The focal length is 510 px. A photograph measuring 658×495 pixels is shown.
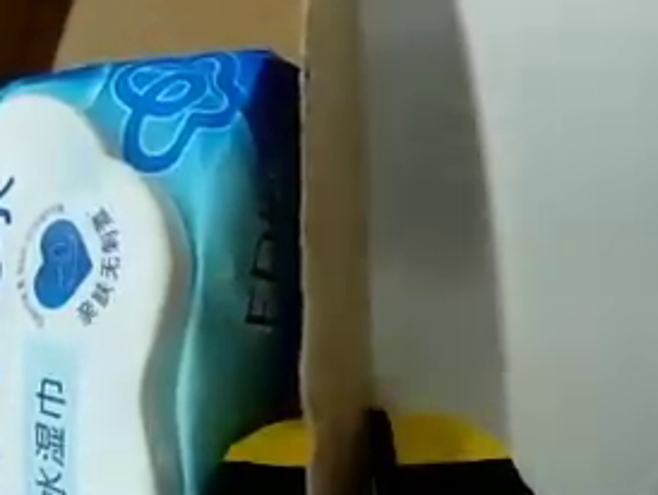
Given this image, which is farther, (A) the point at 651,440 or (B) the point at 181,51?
(B) the point at 181,51

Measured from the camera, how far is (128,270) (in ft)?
0.261

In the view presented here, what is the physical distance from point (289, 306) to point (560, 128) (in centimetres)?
9.4

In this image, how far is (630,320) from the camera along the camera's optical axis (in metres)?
0.119

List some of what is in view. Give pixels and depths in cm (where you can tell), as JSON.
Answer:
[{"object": "white worktop", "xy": [567, 82], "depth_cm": 13.8}, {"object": "wipes pack", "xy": [78, 325], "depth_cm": 7.9}, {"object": "box", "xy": [332, 82]}]

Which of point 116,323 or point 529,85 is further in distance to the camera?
point 529,85

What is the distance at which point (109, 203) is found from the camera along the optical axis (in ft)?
0.273

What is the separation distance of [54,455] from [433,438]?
0.227 feet

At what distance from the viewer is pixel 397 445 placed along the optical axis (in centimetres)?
9.0

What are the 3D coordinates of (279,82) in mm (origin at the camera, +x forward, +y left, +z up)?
(104, 11, 35)

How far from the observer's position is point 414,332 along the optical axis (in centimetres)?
12.9

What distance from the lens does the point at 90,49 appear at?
17.3 centimetres

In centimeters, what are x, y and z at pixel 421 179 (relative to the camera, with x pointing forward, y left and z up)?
(13.9, -2.6, 1.9)

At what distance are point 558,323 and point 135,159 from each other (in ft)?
0.357

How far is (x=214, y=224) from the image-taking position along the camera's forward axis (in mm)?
88

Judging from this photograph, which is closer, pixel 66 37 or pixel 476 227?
pixel 476 227

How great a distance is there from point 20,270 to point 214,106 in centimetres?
5.0

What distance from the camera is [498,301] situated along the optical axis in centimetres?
12.7
